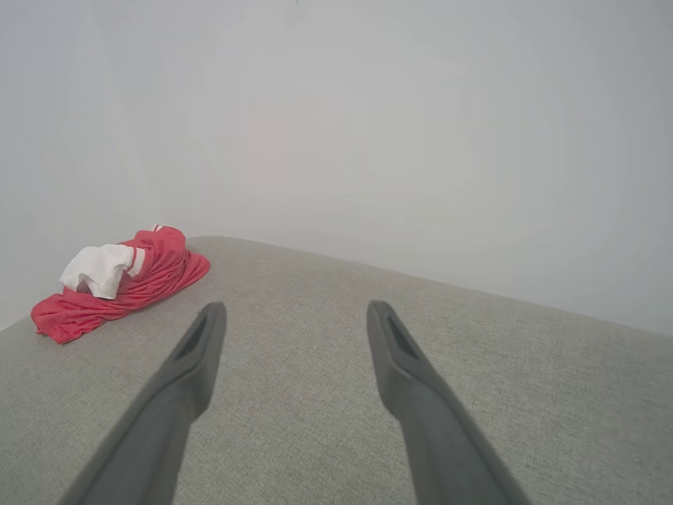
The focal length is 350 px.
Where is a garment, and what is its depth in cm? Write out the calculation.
Location: (97, 267)
Edges: (95, 296), (108, 244)
Size in pixels = √((108 - 95)² + (296 - 244)²) = 54 px
Actual size ≈ 6.2 cm
Distance from the camera = focal length · actual size / size in pixels = 350 · 6.2 / 54 = 40.2 cm
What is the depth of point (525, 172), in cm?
43.0
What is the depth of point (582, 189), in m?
0.40
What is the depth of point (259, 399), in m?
0.28
